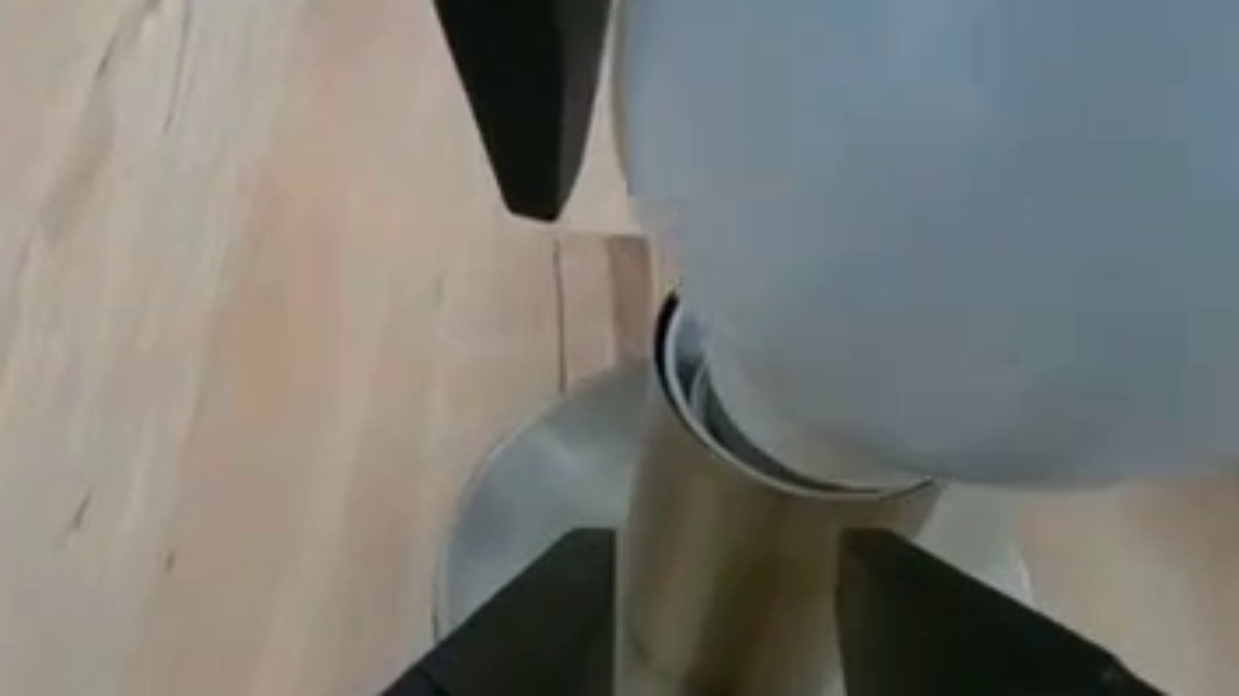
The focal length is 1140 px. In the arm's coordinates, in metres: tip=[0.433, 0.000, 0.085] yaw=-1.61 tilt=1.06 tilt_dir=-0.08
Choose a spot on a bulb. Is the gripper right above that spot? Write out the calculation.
Bulb: pixel (1104, 15)
Where the gripper would land: (740, 585)
Offset right in the picture ≈ 0.010 m
Offset up in the picture ≈ -0.003 m
Picture right, in the arm's axes = (cos(yaw), sin(yaw)) = (cos(-1.61), sin(-1.61)) = (-0.039, -0.999)
Picture up, in the arm's axes = (-sin(yaw), cos(yaw)) = (0.999, -0.039)
Move = offset right × picture right + offset up × picture up = 0.010 × (-0.039, -0.999) + (-0.003) × (0.999, -0.039) = (-0.003, -0.010) m
Target = tip + move = (0.433, 0.000) + (-0.003, -0.010) = (0.430, -0.010) m
Distance to move = √((-0.003)² + (-0.010)²) = 0.010 m
Lined up (within 0.02 m)? 0.010 < 0.02, so yes
